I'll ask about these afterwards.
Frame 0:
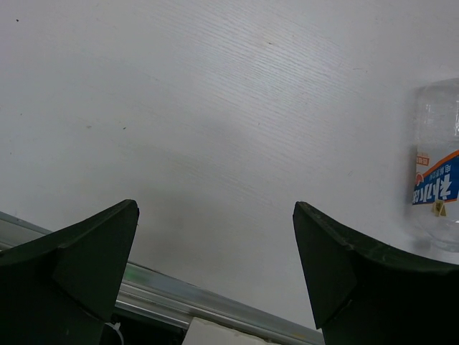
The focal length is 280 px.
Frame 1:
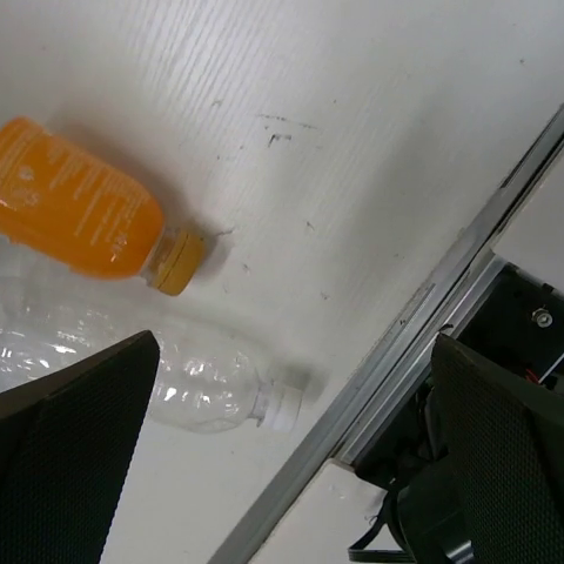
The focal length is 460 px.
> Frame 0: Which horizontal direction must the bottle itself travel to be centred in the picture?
left
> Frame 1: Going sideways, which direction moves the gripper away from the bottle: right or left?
right
